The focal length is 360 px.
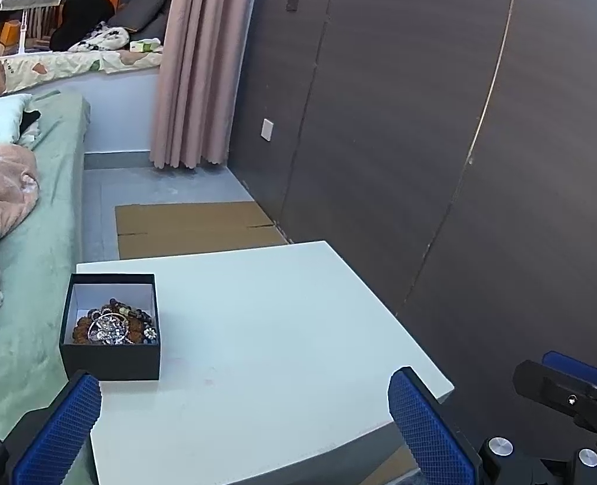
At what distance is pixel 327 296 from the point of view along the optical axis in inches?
21.92

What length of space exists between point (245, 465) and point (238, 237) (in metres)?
1.221

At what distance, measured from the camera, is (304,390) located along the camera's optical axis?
394 millimetres

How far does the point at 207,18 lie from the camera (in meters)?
1.454

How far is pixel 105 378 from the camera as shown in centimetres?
32.2

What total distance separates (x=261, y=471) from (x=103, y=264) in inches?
14.68

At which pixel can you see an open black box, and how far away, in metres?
(109,357), 0.309 metres

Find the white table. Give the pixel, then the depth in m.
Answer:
(272, 365), 0.414 m

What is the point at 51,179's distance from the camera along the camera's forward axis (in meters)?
0.672

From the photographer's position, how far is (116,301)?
0.384 meters

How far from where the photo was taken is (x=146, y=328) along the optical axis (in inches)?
14.29

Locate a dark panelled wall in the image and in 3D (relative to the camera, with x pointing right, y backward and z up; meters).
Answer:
(477, 159), at (0.423, -0.760, 0.198)

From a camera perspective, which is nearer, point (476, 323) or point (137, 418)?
point (137, 418)

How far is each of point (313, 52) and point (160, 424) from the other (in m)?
1.346

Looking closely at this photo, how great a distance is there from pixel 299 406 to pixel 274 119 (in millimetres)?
1400

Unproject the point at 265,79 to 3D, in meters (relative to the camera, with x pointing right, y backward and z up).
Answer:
(-0.134, -1.605, 0.781)

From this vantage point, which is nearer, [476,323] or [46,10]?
[476,323]

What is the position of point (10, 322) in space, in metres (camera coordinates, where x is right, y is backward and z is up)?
(-0.357, -0.339, -0.096)

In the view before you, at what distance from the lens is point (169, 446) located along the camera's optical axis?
0.943ft

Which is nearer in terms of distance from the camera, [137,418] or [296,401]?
[137,418]
